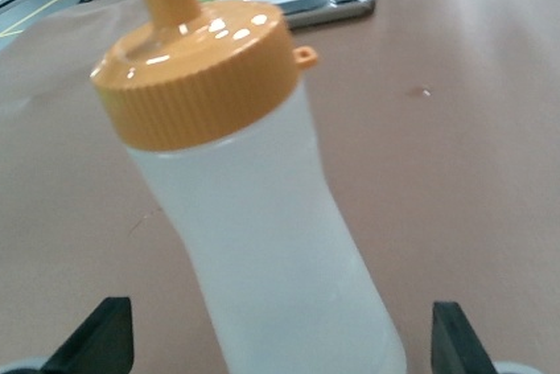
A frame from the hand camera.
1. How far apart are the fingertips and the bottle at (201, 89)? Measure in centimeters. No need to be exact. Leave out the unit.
9
